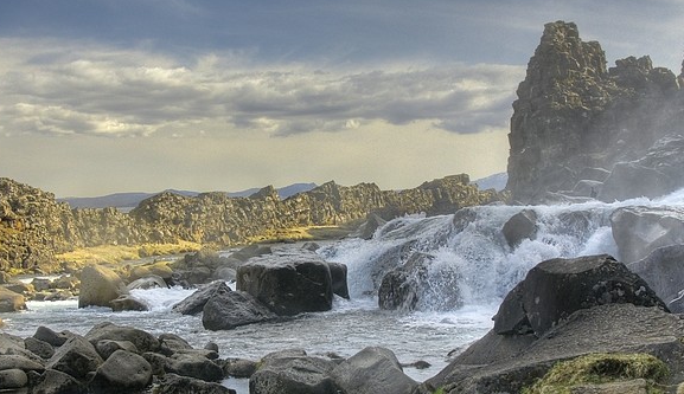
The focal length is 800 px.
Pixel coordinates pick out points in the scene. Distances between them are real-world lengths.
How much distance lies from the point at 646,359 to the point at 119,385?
15226mm

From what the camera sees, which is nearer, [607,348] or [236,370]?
[607,348]

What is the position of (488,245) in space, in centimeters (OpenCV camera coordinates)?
(854, 280, 4657)

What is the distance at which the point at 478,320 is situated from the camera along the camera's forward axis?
36.5 metres

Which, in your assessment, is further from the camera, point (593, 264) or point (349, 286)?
point (349, 286)

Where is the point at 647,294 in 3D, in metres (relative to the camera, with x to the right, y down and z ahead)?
(7.09, 2.24, 18.69)

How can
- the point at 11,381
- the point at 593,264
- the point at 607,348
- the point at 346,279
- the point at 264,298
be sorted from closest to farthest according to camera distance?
the point at 607,348
the point at 593,264
the point at 11,381
the point at 264,298
the point at 346,279

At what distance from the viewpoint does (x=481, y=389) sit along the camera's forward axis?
15.4m

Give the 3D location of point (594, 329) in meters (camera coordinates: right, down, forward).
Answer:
(5.29, 2.77, 16.91)

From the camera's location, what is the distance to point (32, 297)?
189ft

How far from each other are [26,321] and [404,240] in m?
25.0

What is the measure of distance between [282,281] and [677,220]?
1967 centimetres

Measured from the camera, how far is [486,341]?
20389 mm

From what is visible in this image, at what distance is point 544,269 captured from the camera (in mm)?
19510

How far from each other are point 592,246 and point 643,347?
30.1 metres

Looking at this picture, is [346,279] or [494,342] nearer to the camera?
[494,342]

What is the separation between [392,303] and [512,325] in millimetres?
23824

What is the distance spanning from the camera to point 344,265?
164ft

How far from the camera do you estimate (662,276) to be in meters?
27.7

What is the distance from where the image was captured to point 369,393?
60.5 ft

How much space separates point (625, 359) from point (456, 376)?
3637mm

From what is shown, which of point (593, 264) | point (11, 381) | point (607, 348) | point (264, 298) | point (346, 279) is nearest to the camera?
point (607, 348)

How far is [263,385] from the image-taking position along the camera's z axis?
21.6m
